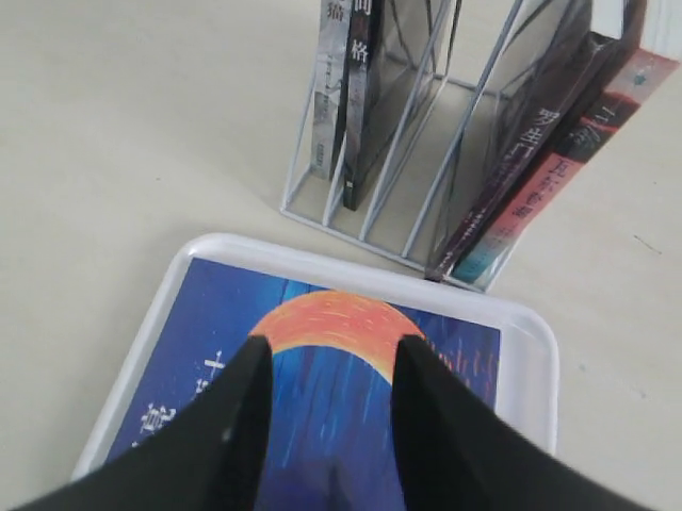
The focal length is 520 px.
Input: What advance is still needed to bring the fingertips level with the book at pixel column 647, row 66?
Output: Only counting the approach direction, the book at pixel column 647, row 66 is forward of the fingertip plane by 10.2 cm.
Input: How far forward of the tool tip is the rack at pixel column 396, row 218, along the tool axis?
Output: The gripper's remaining advance to be level with the rack at pixel column 396, row 218 is 27.9 cm.
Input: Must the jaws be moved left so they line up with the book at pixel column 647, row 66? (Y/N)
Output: N
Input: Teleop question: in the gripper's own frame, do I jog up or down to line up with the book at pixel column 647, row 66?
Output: For pointing at the book at pixel column 647, row 66, the required vertical shift in the gripper's own frame is up.
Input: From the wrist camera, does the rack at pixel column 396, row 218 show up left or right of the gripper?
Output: Relative to the end effector, the rack at pixel column 396, row 218 falls on the right.
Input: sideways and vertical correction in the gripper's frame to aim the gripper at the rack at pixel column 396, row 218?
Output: To line the gripper up with the rack at pixel column 396, row 218 in its own frame, it should move 4.8 cm right and 5.8 cm down.
